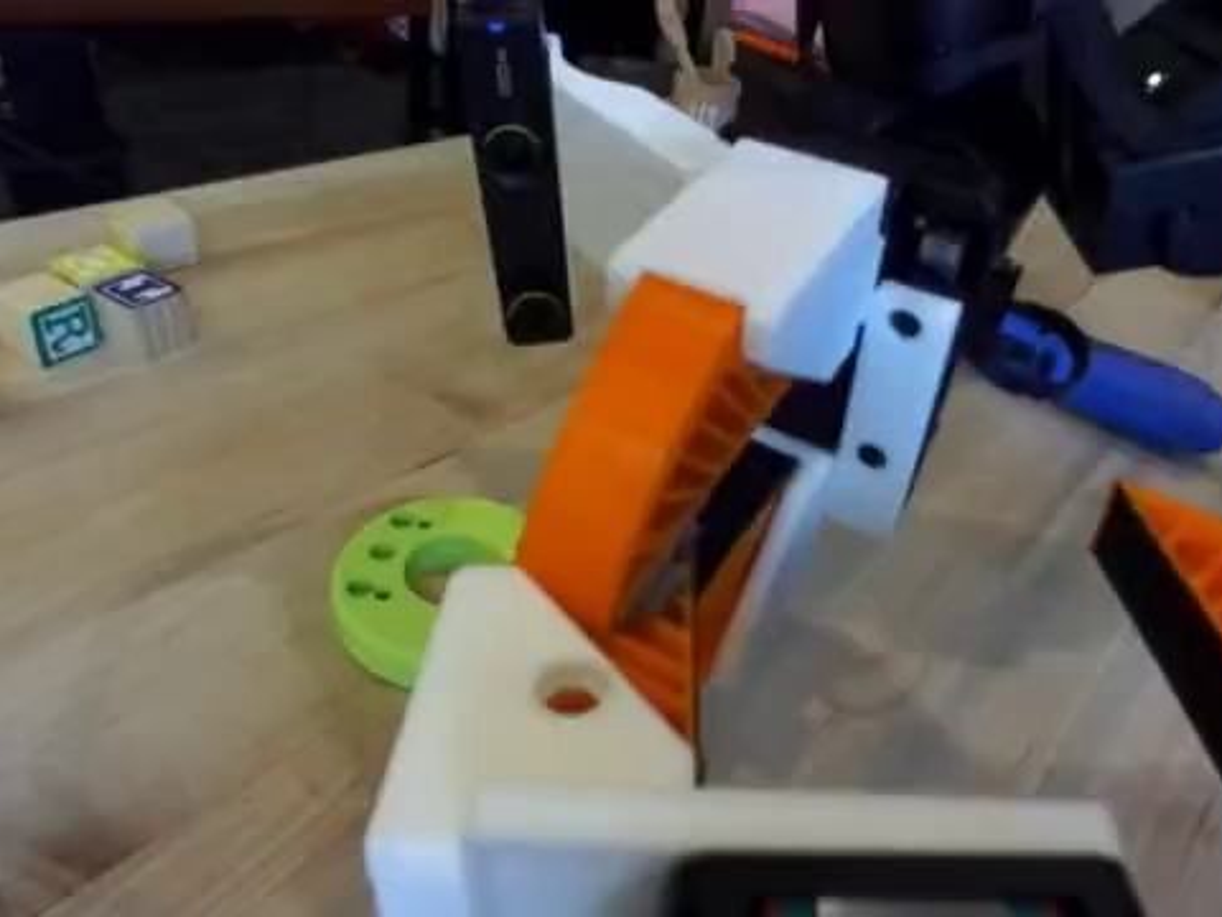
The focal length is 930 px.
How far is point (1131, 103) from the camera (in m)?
0.229
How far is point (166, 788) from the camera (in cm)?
28.2
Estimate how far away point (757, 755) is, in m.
0.328
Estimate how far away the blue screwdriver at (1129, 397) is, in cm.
52.8
